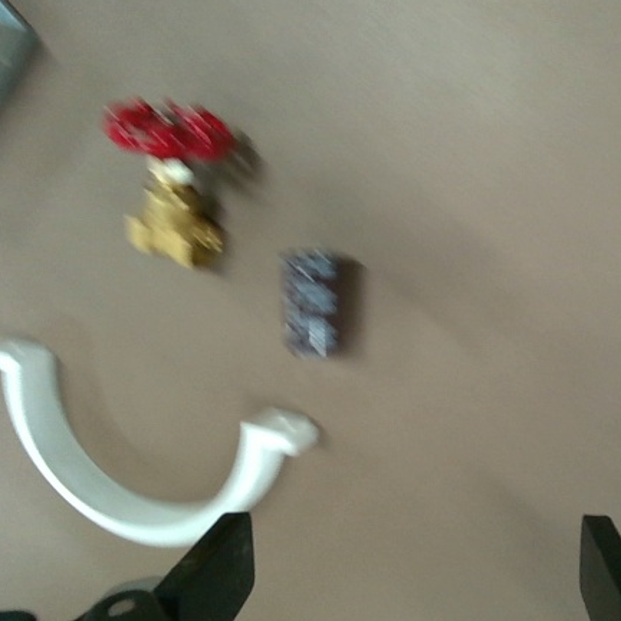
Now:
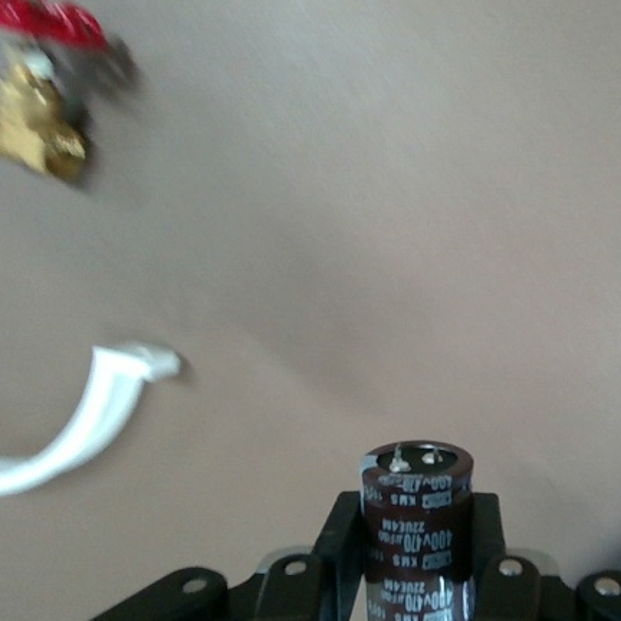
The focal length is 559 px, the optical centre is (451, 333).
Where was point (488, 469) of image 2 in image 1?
hidden
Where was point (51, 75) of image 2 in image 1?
[190, 180]
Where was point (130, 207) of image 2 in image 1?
[262, 289]
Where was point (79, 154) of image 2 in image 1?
[217, 245]
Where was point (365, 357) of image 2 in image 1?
[488, 425]
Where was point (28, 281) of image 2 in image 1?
[179, 356]
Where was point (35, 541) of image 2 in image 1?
hidden
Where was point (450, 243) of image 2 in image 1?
[570, 316]
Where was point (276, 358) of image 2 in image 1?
[403, 425]
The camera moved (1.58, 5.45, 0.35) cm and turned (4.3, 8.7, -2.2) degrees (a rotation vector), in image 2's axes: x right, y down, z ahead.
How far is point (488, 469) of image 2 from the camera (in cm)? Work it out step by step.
In image 1: hidden, so can't triangulate
Depth ≈ 26.9 cm
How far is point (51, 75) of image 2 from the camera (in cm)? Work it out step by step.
In image 1: (190, 180)
Lens distortion: small
Corrected for the turn = (190, 180) rotated by (-4.3, -8.7, 2.2) degrees = (90, 201)
Parallax in y = 201 - 75 = 126 px
Pixels from centre = 201 - 333 = -132 px
Depth = (focal length * move down - pixels from centre * move ahead) / parallax = (559 * 5.45 - (-132) * 0.35) / 126 = (3046.55 - (-46.2)) / 126 = 3092.75 / 126 = 24.5 cm
